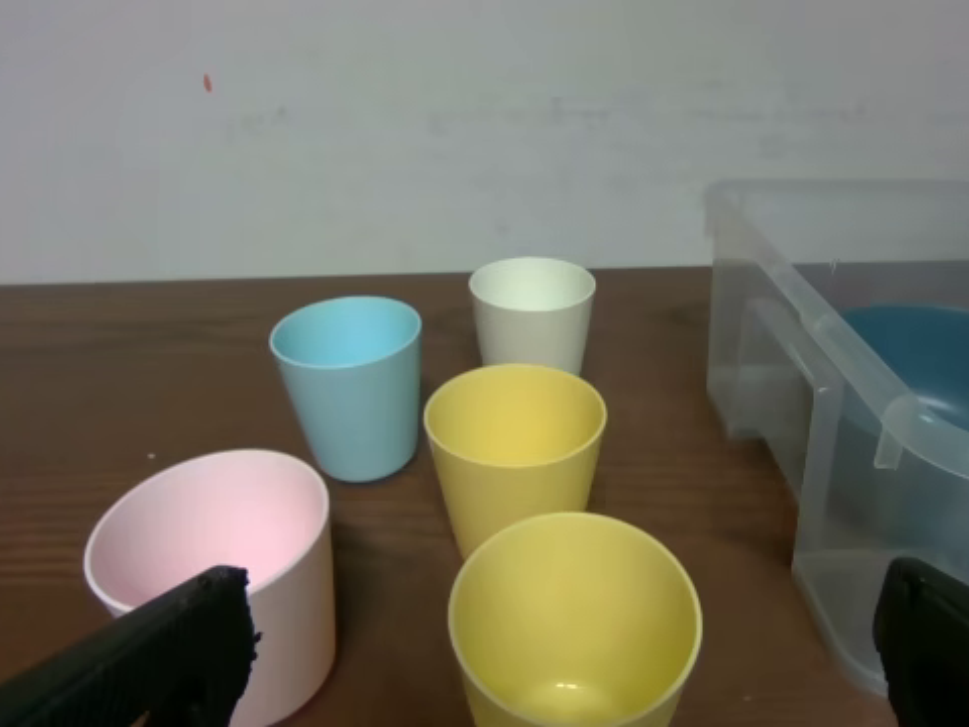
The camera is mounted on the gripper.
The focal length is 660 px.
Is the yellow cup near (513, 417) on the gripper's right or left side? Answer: left
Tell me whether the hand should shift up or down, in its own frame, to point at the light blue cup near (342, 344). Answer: down
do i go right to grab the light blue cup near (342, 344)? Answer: no
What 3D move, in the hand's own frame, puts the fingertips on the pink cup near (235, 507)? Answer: 12.5 cm to the left; 9.3 cm down; 13.6 cm forward
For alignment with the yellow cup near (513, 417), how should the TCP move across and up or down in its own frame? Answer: 1.8 cm to the left; 9.0 cm down
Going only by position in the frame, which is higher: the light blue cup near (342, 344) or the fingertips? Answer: the light blue cup near (342, 344)
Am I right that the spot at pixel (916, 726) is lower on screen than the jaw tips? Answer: yes
